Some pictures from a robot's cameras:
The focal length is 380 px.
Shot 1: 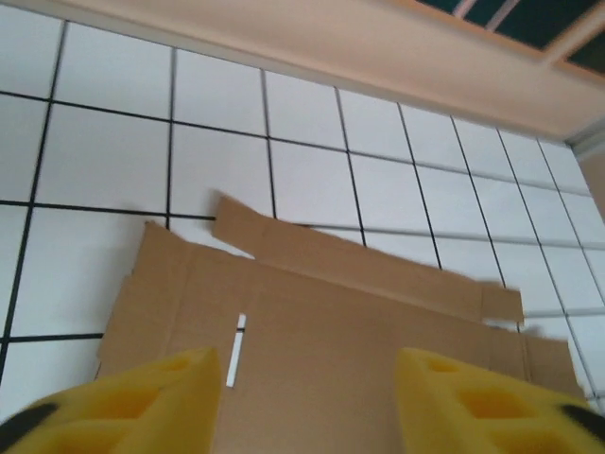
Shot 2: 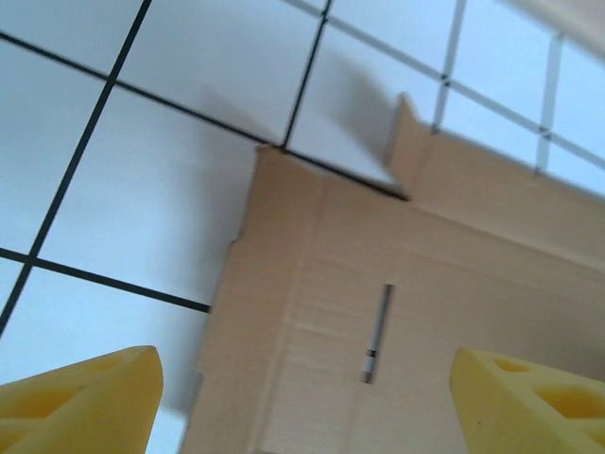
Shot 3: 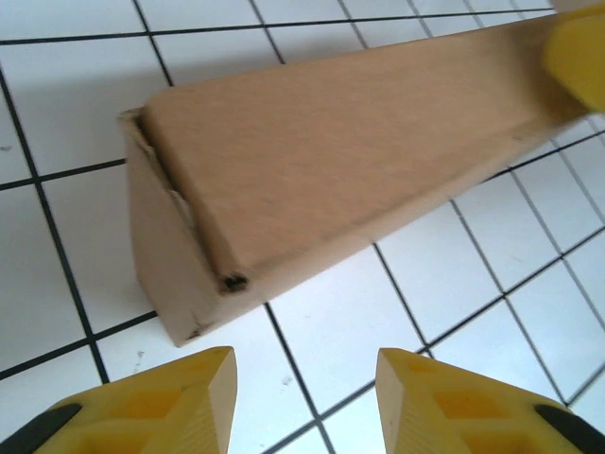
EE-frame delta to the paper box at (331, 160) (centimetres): 1 right, 4 up, 3 forward
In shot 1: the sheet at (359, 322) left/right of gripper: right
